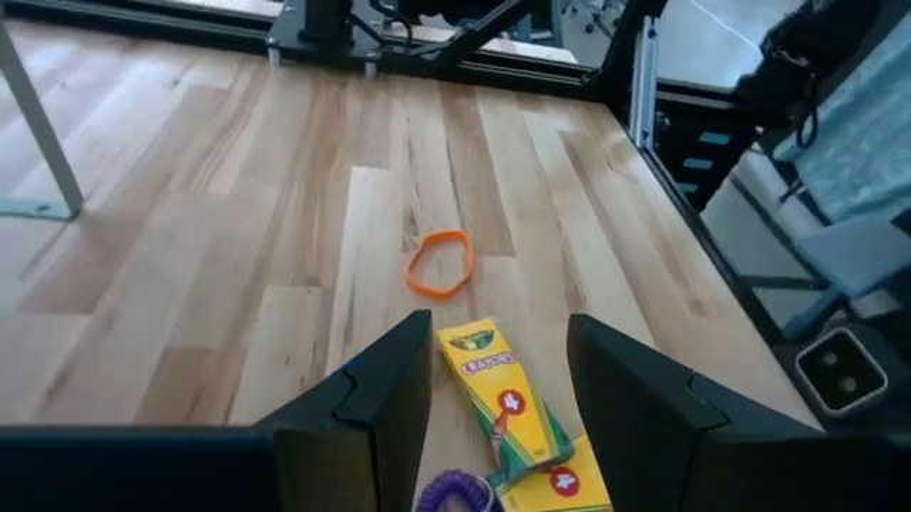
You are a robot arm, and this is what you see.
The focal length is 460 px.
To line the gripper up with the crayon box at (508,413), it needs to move 1.6 centimeters right.
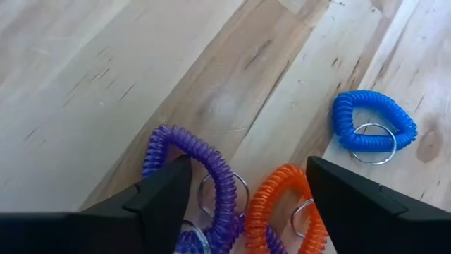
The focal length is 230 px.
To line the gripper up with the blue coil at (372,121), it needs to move 8.0 centimeters right.
